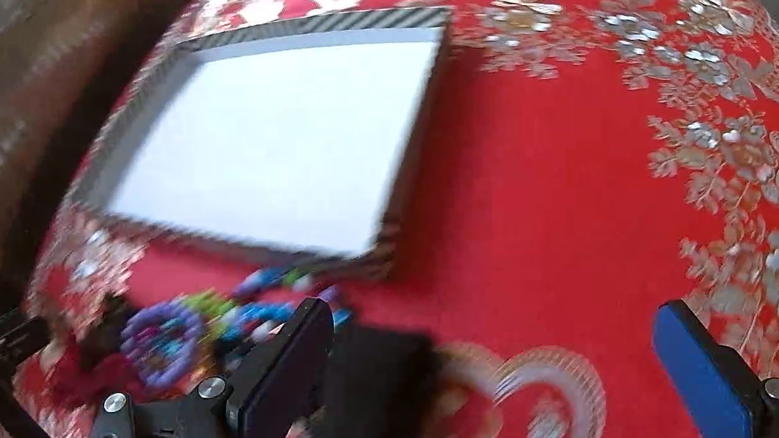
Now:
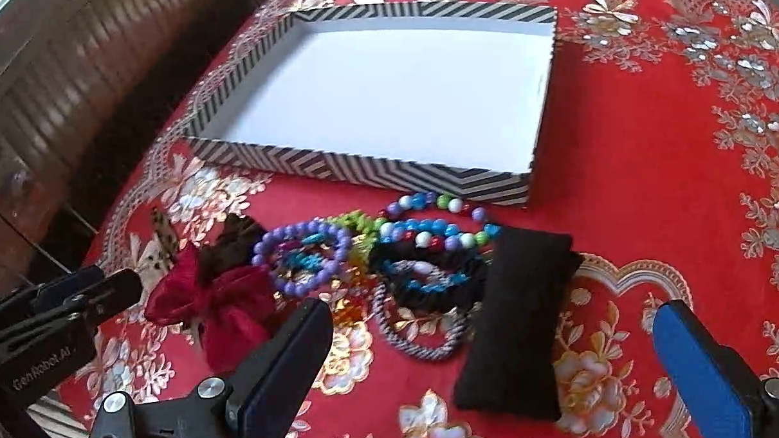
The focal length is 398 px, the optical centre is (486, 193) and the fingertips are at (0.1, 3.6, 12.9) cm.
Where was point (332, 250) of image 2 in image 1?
[188, 337]
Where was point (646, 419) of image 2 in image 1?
out of view
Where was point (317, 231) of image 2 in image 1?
[173, 316]
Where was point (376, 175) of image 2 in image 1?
[226, 248]
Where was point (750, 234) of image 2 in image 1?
[693, 298]
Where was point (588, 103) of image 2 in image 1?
[483, 126]
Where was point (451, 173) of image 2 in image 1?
[285, 253]
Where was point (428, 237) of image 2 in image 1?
[270, 329]
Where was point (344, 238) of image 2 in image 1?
[196, 325]
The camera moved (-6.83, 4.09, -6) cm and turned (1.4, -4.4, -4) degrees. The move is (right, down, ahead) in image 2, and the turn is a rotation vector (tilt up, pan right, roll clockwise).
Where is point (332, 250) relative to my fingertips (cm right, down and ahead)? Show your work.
Match in image 1: (188, 337)
Lens distortion: too large to triangulate
Depth by eye ≈ 25.7 cm
Right of the camera ≈ -10.5 cm
Down from the camera ≈ 3.9 cm
Offset = (right, down, depth) − fingertips = (-10.5, 3.9, 25.7) − (0.1, 3.6, 12.9) = (-10.6, 0.3, 12.8) cm
If I closed now, would that point be between the fingertips? no
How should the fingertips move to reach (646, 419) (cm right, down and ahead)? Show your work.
Match in image 1: out of view, so can't triangulate
Depth by eye ≈ 18.1 cm
Right of the camera ≈ 8.9 cm
Down from the camera ≈ 12.5 cm
Offset = (right, down, depth) − fingertips = (8.9, 12.5, 18.1) − (0.1, 3.6, 12.9) = (8.8, 8.9, 5.2) cm
If I closed now, would that point be between the fingertips? no
